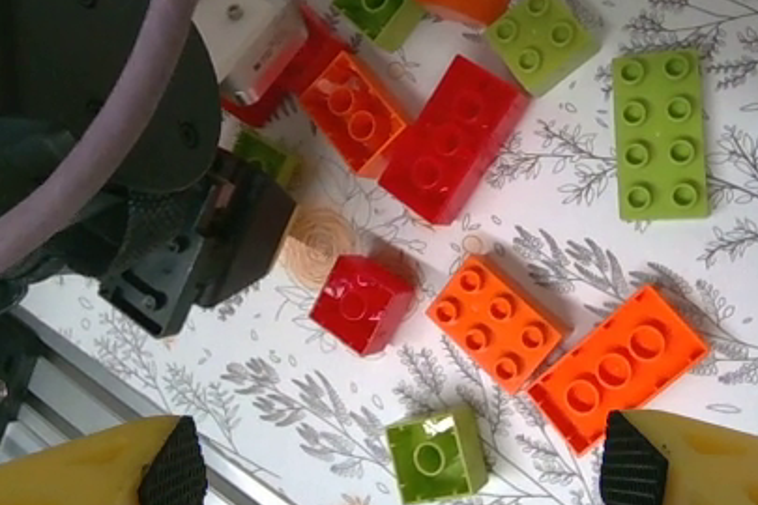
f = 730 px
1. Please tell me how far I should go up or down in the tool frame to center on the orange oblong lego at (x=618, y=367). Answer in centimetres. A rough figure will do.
Down 11 cm.
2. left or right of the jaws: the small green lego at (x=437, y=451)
Right.
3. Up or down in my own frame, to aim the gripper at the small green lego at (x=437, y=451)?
Down.
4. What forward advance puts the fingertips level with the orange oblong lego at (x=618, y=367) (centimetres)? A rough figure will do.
14 cm.
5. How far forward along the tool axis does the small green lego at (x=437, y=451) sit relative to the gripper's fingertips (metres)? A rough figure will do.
0.15 m.
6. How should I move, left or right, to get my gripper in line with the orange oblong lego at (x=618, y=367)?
Right.
